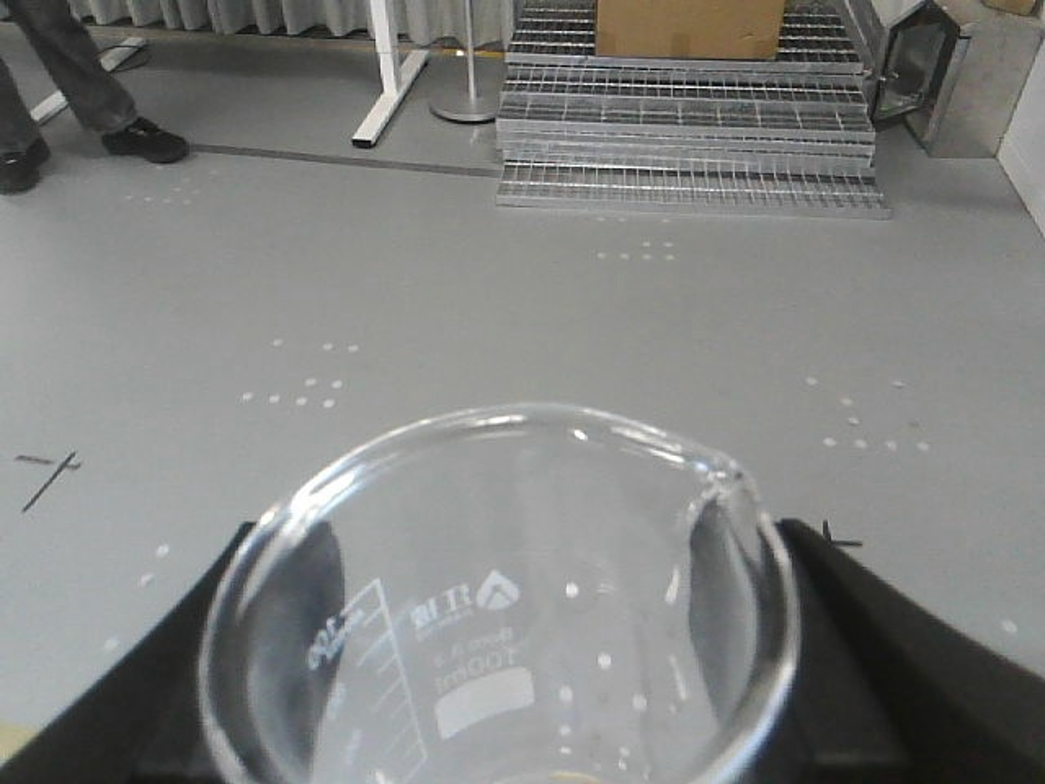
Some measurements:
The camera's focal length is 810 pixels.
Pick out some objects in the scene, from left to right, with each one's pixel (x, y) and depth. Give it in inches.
- white metal stand: [54, 103]; 101.9 in
- white metal stand: [397, 79]; 101.3 in
- metal pole stand: [477, 105]; 99.4 in
- metal grate steps: [792, 133]; 83.8 in

